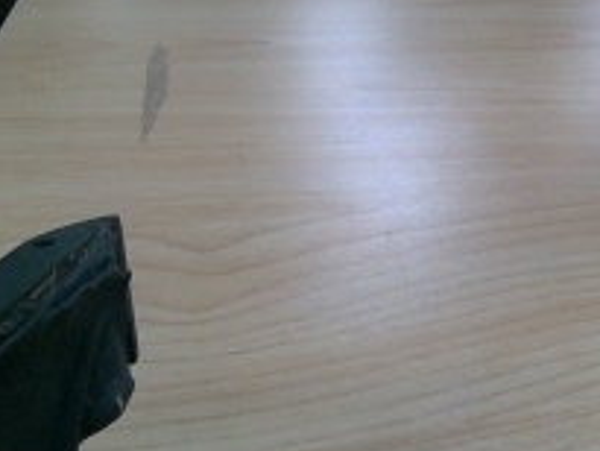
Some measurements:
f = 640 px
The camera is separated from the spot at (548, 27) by 35.9 centimeters.
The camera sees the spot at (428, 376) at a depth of 15.9 centimeters.
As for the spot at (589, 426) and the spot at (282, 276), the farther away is the spot at (282, 276).
